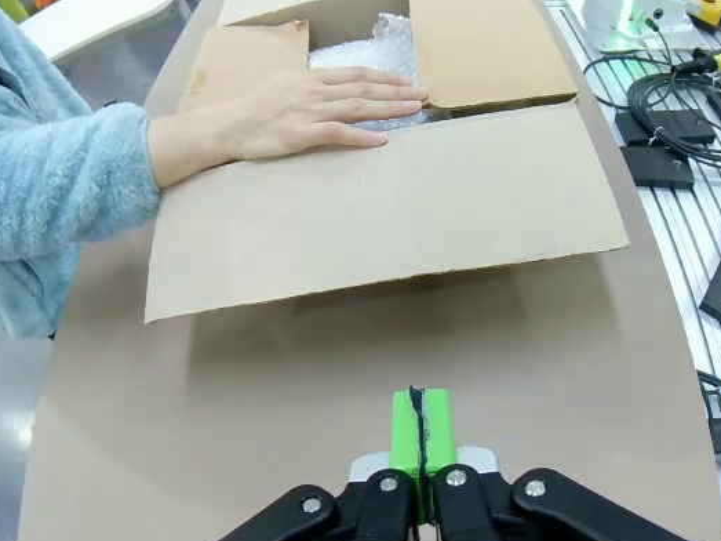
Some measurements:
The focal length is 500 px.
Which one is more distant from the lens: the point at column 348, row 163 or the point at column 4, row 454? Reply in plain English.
I think the point at column 4, row 454.

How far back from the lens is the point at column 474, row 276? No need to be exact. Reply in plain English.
16 inches.

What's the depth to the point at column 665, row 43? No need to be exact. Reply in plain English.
Looks like 27 inches.

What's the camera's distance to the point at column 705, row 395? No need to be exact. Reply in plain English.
16 inches.

